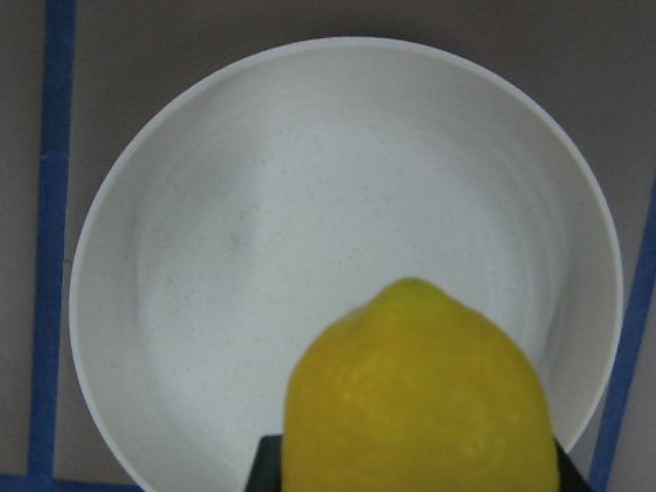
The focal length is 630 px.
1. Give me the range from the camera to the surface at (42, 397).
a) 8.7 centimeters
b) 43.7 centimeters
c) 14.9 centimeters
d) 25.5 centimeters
d
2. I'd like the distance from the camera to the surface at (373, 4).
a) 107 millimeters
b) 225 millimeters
b
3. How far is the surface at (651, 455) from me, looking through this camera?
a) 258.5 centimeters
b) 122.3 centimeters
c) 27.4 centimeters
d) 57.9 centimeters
c
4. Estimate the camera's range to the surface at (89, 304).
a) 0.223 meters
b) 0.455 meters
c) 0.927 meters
a
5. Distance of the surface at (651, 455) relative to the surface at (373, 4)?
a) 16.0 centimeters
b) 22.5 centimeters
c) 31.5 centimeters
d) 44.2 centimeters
b
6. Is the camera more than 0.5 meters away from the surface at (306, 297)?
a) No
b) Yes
a
